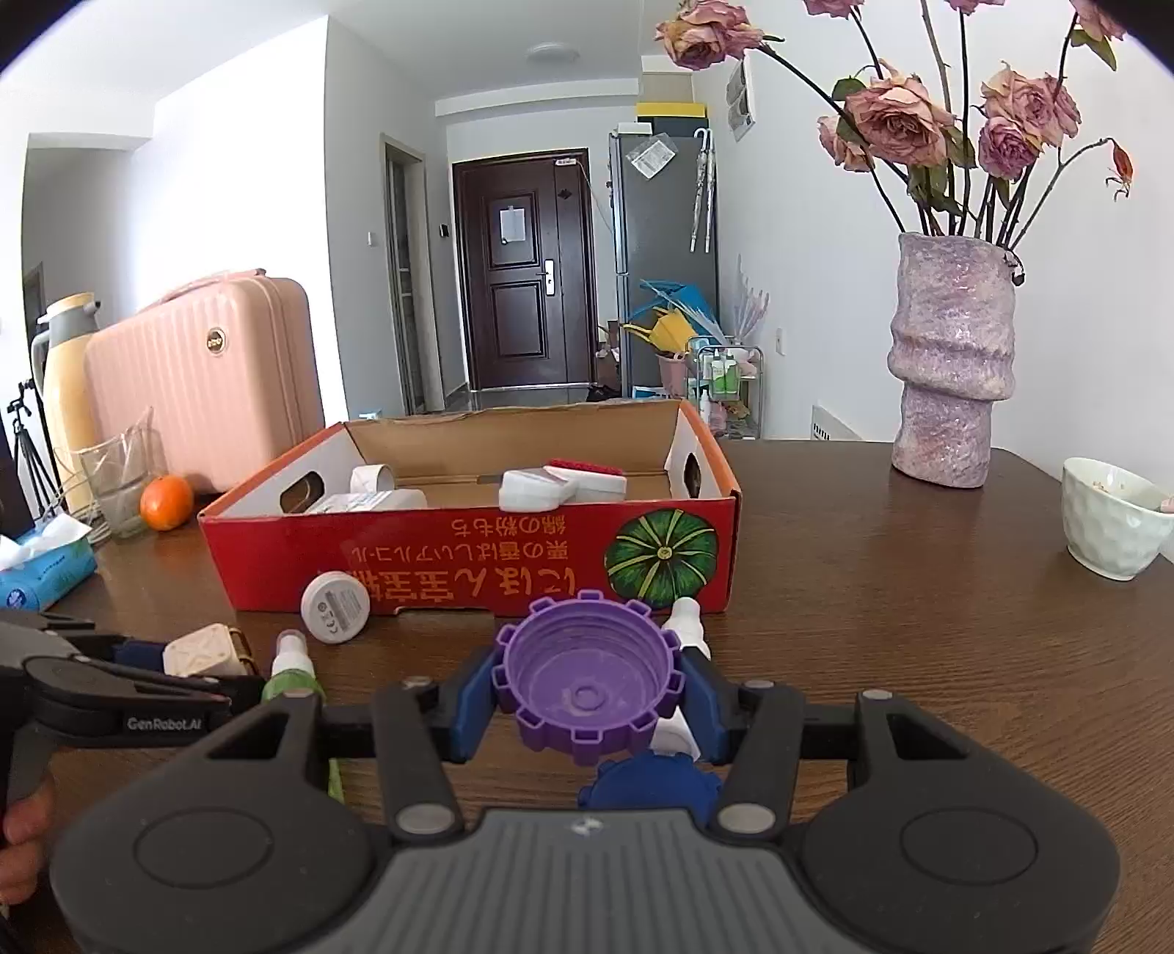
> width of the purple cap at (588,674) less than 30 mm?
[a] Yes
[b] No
[b]
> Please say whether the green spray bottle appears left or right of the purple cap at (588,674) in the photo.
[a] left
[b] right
[a]
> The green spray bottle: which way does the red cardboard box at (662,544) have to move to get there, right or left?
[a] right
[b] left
[b]
